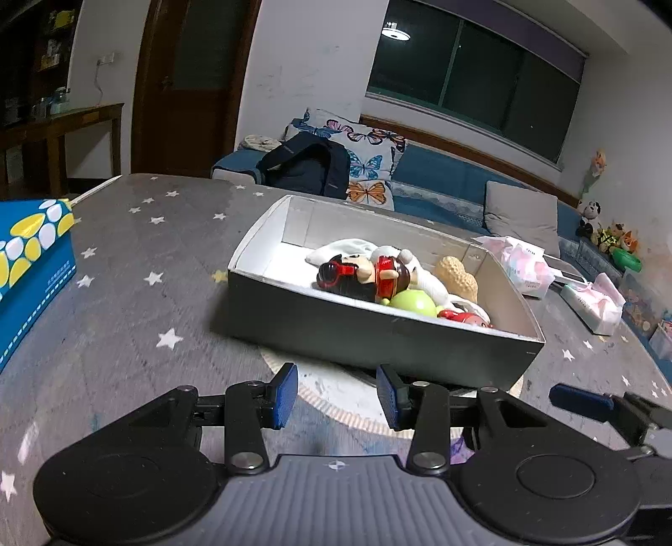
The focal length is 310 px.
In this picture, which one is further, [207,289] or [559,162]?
[559,162]

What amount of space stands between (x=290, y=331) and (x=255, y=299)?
38mm

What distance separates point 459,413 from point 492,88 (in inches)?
120.28

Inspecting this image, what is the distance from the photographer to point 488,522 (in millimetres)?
40

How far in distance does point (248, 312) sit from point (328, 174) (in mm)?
1164

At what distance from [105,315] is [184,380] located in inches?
4.68

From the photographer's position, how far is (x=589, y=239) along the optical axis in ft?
6.013

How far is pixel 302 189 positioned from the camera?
128.7 centimetres

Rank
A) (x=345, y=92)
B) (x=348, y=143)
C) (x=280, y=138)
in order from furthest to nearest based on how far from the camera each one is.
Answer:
1. (x=280, y=138)
2. (x=345, y=92)
3. (x=348, y=143)

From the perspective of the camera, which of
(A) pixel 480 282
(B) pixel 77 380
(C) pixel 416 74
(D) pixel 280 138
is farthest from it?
(C) pixel 416 74

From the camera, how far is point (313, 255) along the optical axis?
36.9 centimetres

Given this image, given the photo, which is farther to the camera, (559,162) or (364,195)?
(559,162)

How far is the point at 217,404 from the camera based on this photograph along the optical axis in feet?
0.299

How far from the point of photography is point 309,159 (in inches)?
49.51

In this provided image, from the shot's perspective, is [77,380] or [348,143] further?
[348,143]

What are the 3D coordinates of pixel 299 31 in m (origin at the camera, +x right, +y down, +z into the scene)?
(-0.246, -1.656, 1.424)

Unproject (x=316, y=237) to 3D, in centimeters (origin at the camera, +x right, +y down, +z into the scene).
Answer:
(-2.9, -7.4, 39.9)

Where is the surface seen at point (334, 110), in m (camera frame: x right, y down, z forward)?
(-0.025, -1.191, 1.761)

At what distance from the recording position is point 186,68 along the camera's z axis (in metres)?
1.680

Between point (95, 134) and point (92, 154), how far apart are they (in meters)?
0.181

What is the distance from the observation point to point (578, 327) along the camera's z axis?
418 mm

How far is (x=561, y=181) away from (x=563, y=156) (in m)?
0.278

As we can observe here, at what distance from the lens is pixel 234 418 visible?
0.256 ft
